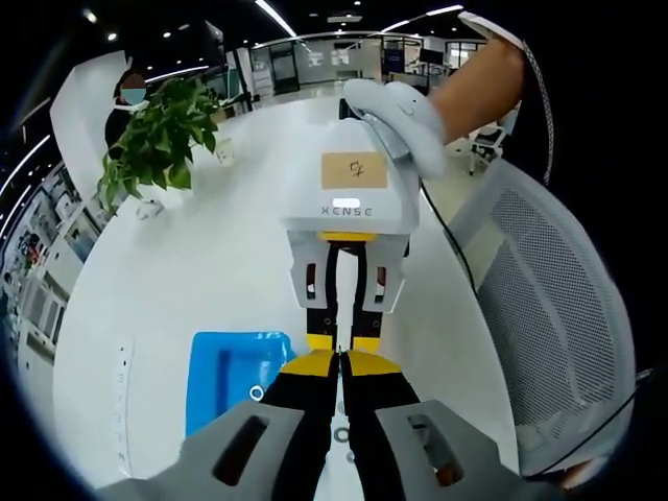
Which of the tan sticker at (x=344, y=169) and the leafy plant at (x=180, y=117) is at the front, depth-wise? Looks like the tan sticker.
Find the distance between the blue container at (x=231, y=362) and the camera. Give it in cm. Roughly 23.1 centimetres.
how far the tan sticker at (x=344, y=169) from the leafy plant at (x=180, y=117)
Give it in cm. 53.3 centimetres
